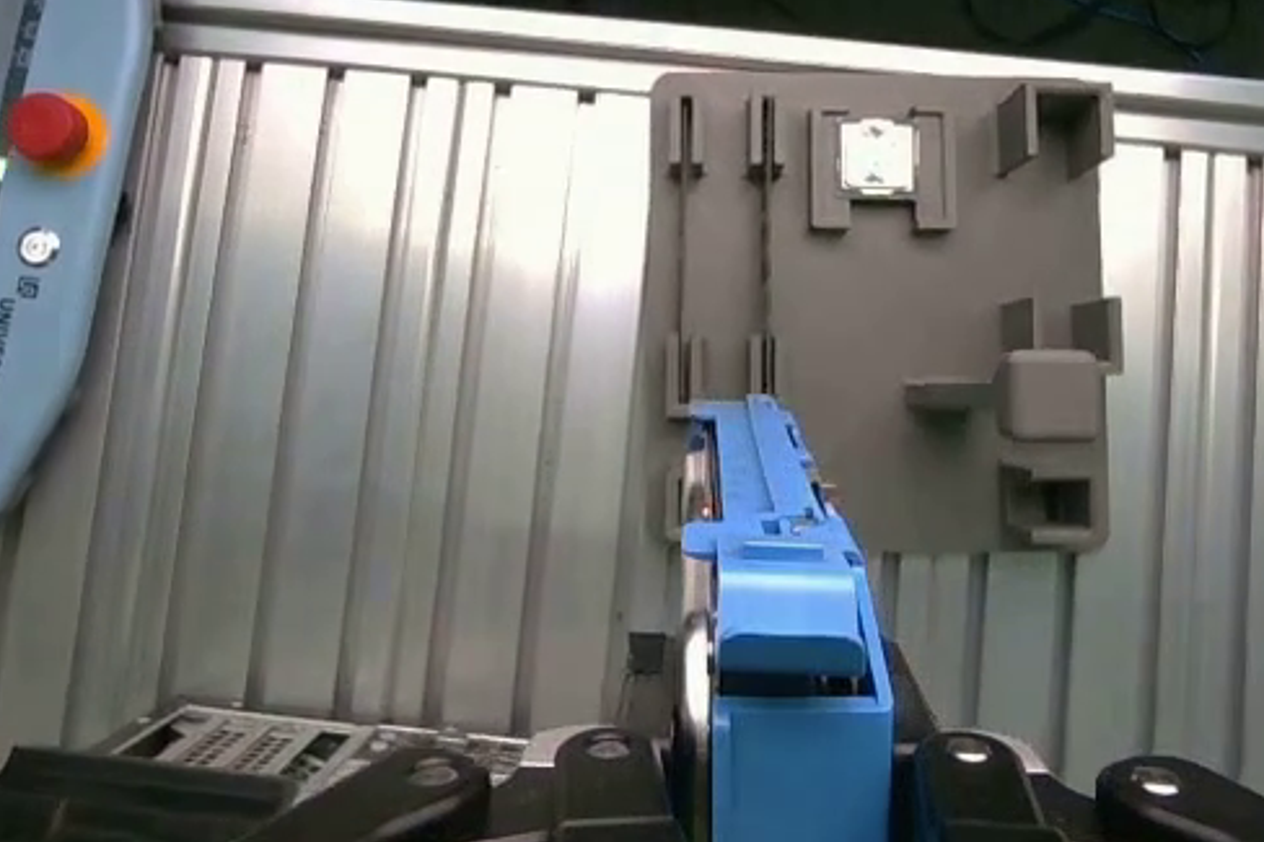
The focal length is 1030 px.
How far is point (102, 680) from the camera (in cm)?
45.0
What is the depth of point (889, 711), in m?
0.116
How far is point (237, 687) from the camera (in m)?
0.449
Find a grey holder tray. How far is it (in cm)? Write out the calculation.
Pixel: (874, 244)
Edges: (643, 314), (1117, 314)
Apparent span = 1117 - 643 = 474 px
Actual span ≈ 20.2 cm
Depth = focal length × actual span / apparent span = 1030 × 20.2 / 474 = 43.9 cm
